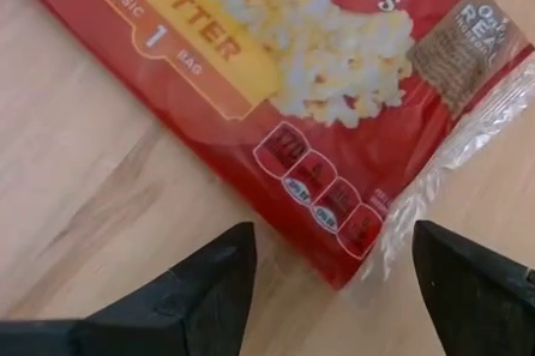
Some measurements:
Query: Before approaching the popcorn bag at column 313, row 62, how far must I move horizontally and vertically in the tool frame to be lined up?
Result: 0.7 cm to the left and 4.8 cm up
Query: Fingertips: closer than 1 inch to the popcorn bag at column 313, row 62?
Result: No
